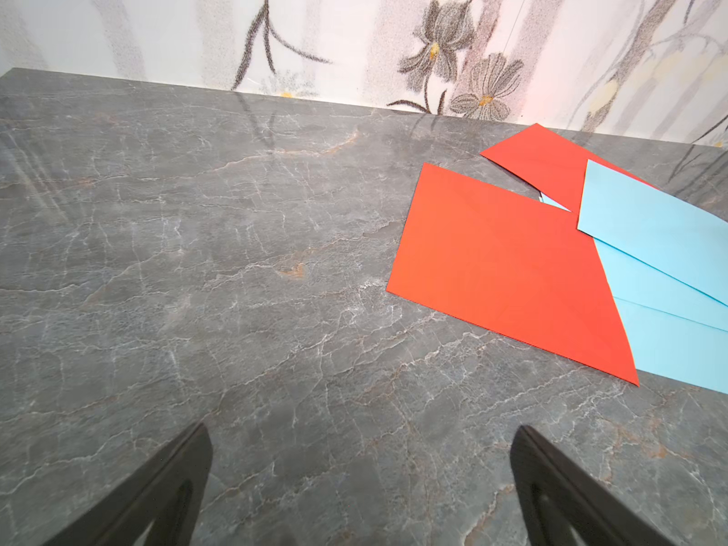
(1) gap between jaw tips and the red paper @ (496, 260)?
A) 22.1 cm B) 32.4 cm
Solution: A)
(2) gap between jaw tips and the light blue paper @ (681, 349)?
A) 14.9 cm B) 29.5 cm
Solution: B)
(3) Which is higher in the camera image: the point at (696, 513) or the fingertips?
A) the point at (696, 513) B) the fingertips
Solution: B)
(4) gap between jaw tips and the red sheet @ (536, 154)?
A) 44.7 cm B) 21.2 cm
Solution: A)
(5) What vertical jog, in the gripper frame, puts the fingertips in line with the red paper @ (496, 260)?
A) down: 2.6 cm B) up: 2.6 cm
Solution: A)
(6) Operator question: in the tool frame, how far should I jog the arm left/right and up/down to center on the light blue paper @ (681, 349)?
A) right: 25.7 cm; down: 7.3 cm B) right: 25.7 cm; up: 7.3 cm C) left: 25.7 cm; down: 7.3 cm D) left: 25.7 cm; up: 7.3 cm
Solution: A)
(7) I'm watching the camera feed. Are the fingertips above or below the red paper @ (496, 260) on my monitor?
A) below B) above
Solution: A)
